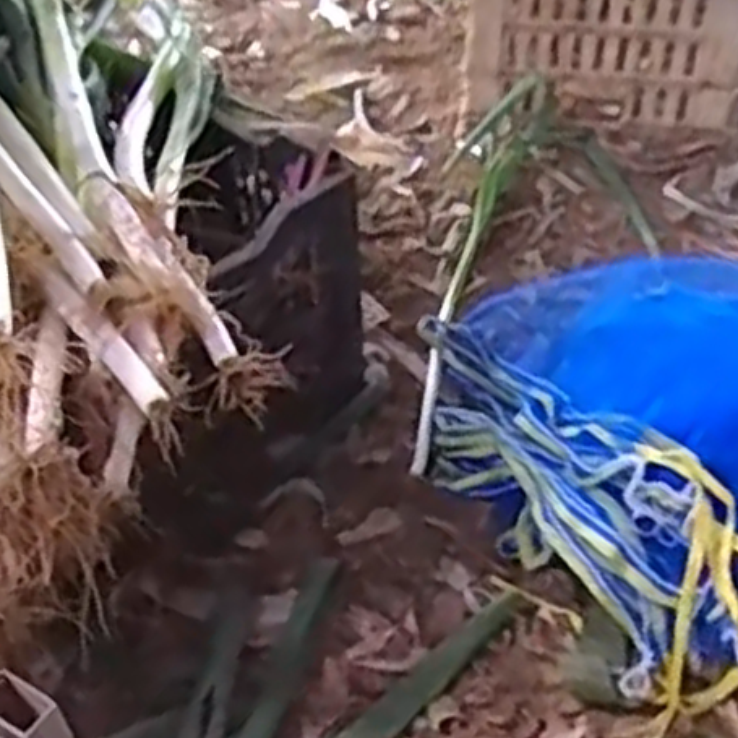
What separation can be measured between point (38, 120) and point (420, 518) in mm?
480

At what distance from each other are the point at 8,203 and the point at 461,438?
1.517ft

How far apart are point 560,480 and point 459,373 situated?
203 mm

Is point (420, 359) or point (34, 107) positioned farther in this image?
point (420, 359)

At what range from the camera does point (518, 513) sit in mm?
1016

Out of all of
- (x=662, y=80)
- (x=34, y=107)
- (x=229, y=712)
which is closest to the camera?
(x=229, y=712)

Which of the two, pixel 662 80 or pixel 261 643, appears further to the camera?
pixel 662 80

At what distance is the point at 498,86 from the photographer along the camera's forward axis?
1454mm

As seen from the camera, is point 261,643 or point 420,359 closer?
point 261,643

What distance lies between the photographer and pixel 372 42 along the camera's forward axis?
1677mm

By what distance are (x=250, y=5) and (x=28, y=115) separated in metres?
0.843

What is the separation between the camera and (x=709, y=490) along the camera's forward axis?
34.81 inches

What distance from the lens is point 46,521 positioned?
2.335 feet

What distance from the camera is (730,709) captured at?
87.2cm

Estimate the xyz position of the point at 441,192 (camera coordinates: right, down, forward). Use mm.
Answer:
(86, -208, 1374)

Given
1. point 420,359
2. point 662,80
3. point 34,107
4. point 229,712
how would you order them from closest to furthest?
1. point 229,712
2. point 34,107
3. point 420,359
4. point 662,80

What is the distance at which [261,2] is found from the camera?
1761mm

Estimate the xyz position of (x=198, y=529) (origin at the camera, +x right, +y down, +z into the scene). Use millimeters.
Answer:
(-147, 139, 995)

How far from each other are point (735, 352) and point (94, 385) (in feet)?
1.877

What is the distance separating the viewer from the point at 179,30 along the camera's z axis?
1146 millimetres

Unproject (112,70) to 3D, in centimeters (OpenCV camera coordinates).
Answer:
(-24.4, -28.4, 110.2)

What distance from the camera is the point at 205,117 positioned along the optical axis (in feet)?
3.344

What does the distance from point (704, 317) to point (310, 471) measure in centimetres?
39.6
